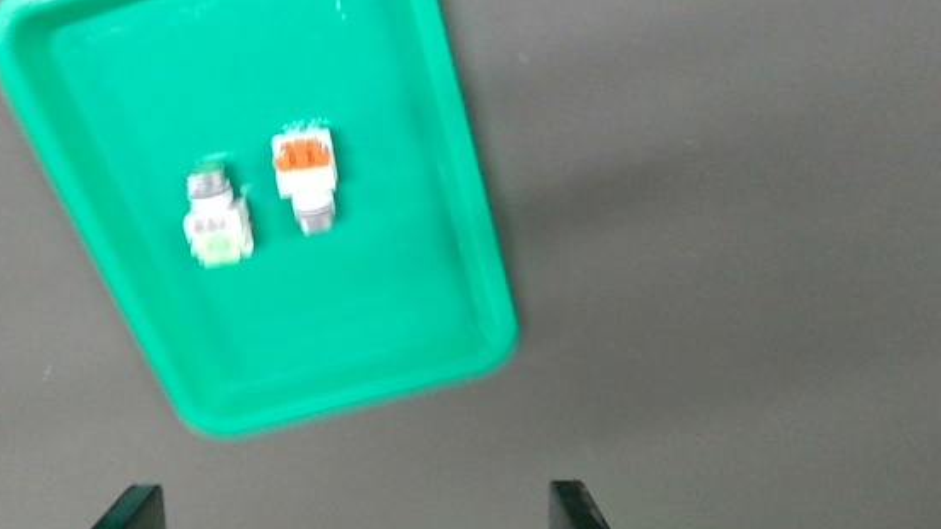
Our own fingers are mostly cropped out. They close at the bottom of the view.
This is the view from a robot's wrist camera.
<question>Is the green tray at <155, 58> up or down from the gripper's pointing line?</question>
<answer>up</answer>
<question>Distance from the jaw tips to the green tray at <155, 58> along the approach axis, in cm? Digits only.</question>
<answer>26.4</answer>
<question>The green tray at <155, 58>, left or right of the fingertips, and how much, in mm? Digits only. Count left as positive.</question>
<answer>145</answer>
